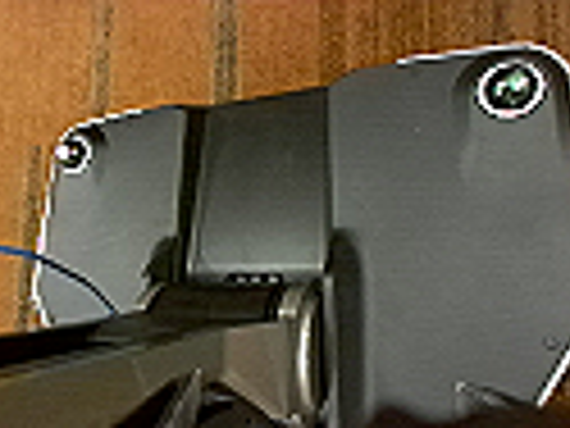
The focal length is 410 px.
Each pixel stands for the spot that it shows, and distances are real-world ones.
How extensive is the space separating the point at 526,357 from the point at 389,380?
0.384 feet

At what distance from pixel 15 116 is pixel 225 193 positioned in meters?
0.828

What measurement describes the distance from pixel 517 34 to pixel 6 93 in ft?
3.805

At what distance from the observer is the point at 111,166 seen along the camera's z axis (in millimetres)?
554

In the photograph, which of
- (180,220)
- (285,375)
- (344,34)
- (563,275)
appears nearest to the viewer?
(285,375)

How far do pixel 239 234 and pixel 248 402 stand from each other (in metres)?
0.241

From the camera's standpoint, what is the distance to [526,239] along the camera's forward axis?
377mm

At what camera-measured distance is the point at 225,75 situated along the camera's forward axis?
81.6cm

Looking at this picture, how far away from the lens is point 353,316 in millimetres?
388

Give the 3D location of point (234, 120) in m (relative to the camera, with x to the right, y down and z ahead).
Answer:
(-0.068, -0.126, 0.554)

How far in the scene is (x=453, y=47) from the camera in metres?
0.680

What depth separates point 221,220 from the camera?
0.513 metres

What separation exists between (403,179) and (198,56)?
23.33 inches

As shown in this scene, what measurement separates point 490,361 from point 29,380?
0.359m

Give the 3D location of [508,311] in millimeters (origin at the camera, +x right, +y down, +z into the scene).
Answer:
(197, 87, 371)

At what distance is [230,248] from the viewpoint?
49.9 cm

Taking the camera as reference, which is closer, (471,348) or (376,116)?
(471,348)

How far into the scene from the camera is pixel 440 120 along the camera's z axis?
41.7 centimetres

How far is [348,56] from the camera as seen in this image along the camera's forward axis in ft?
2.422

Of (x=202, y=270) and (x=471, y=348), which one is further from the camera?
(x=202, y=270)

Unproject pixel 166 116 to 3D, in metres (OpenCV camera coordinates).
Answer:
(-0.157, -0.130, 0.540)

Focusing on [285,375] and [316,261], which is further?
[316,261]

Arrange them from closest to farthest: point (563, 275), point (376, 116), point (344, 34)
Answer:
point (563, 275) < point (376, 116) < point (344, 34)
